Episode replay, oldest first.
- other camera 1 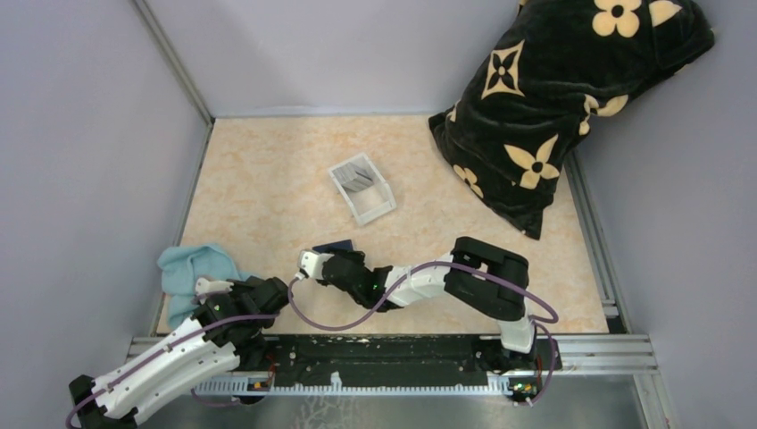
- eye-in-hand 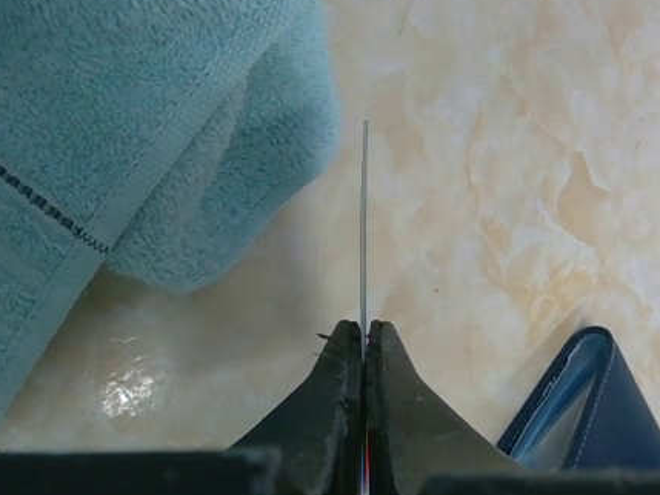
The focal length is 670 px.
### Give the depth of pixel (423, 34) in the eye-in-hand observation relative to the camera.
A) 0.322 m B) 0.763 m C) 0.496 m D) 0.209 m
D)

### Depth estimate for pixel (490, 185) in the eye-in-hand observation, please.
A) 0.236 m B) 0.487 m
A)

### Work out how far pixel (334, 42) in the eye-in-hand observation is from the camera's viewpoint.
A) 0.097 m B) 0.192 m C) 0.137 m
B)

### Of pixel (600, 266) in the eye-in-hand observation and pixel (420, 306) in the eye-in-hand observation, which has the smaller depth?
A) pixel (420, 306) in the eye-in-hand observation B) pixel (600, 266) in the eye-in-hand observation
A)

